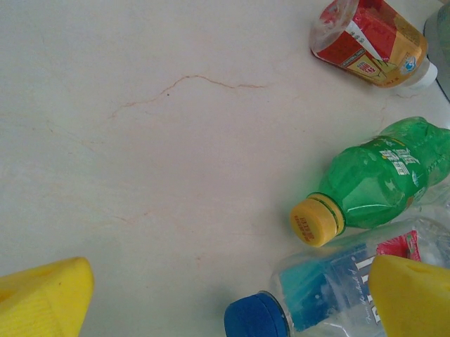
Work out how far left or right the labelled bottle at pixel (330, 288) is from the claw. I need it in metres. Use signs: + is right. 0.054
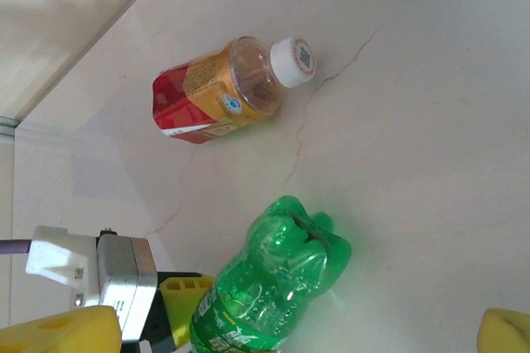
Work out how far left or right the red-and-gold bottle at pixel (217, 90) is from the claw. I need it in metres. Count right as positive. -0.055
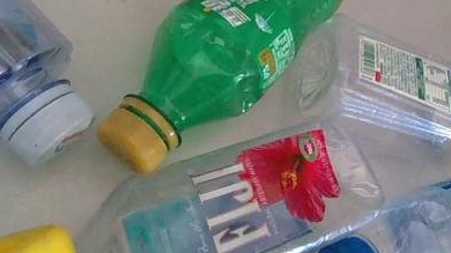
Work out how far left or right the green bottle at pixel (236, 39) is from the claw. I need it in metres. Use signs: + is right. -0.029
